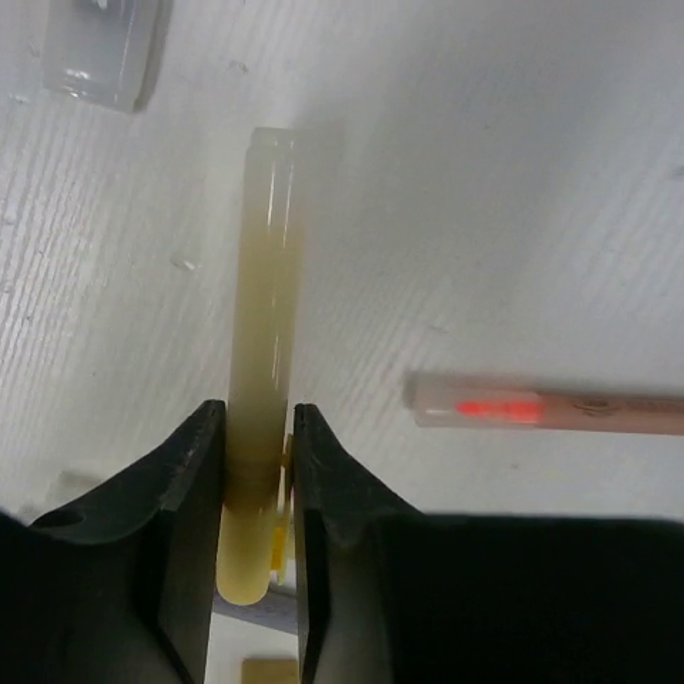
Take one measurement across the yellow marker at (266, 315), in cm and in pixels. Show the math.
Physical size ≈ 12.3 cm
Opposite edges: (247, 605), (279, 130)
Size in pixels = √((279 - 247)² + (605 - 130)²) = 476 px
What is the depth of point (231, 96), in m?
0.14
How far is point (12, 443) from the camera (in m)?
0.17
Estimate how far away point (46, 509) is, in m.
0.18
